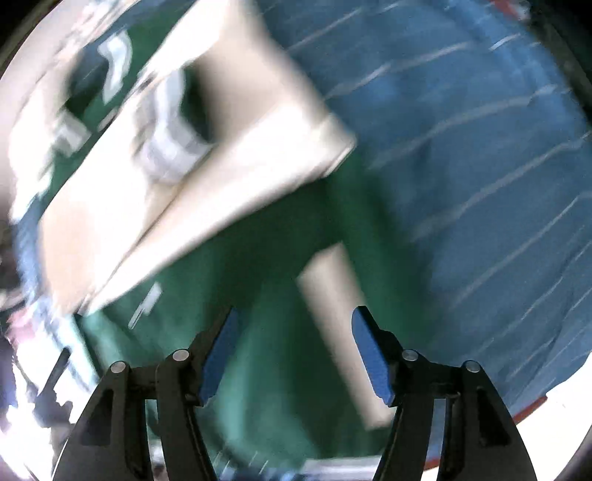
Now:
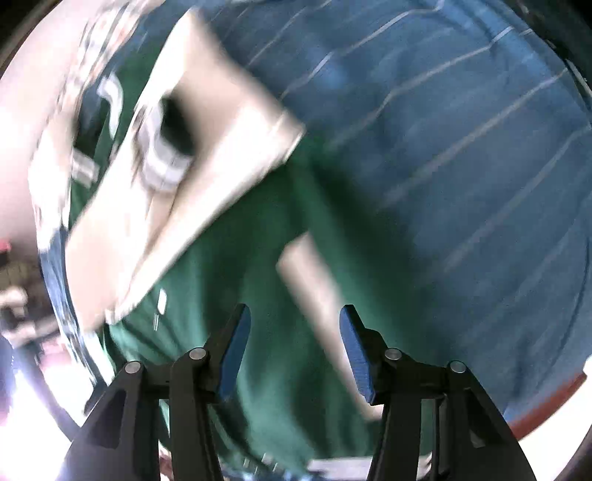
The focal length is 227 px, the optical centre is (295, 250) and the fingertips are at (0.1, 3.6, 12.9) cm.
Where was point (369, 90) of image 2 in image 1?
[418, 115]
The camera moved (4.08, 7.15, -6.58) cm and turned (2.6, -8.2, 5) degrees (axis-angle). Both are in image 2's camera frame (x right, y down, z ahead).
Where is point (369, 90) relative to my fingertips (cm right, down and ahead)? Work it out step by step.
Match in image 1: (418, 115)
Lens distortion: too large to triangulate
Depth by eye ≈ 16.7 cm
Right of the camera ≈ 7.0 cm
Down from the camera ≈ -15.1 cm
From the fingertips = (right, down, depth) - fingertips = (7.0, -15.1, 16.7) - (0.1, 3.6, 12.9) = (6.9, -18.7, 3.8) cm
Between the fingers? no
